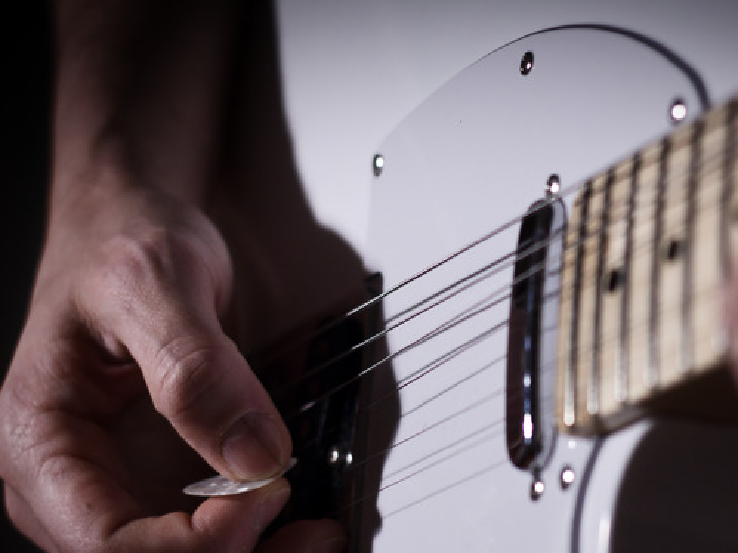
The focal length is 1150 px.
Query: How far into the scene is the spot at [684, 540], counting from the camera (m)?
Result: 0.309 m
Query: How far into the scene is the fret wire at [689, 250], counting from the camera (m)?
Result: 0.243 m
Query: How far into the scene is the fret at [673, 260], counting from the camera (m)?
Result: 0.247 m
